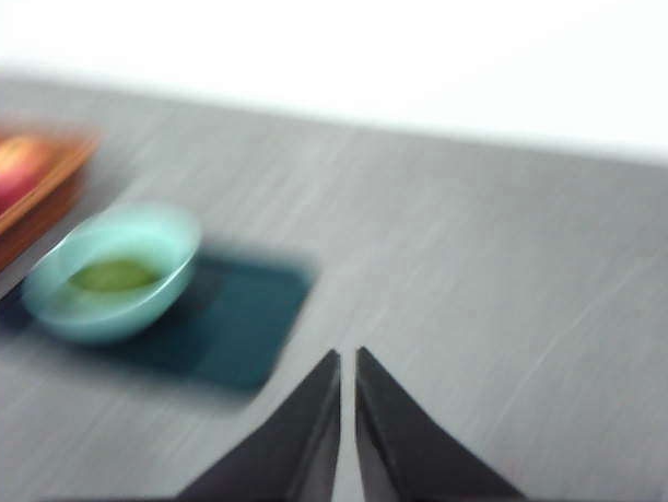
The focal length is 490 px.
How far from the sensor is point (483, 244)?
54.3 cm

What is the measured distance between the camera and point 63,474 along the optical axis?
1.128 ft

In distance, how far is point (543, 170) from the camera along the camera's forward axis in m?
0.662

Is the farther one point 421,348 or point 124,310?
point 421,348

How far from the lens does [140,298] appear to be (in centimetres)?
39.6

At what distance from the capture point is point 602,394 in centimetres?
39.5

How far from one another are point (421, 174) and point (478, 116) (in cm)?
14.7

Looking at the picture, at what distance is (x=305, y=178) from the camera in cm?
64.4

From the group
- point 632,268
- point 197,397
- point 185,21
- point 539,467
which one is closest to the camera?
point 539,467

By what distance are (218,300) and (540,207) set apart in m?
0.397

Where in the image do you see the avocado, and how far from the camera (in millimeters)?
(114, 275), 423 millimeters

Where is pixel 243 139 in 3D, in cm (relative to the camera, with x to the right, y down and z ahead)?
(-13.2, -16.2, 71.9)

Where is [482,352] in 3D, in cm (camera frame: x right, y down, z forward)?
(12.9, 8.9, 42.7)

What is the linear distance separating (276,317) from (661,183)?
1.770 feet

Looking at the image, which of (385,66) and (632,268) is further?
(385,66)

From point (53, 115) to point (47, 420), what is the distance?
1.805 ft

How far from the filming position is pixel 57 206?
1.809 ft

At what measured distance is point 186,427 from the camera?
14.68 inches
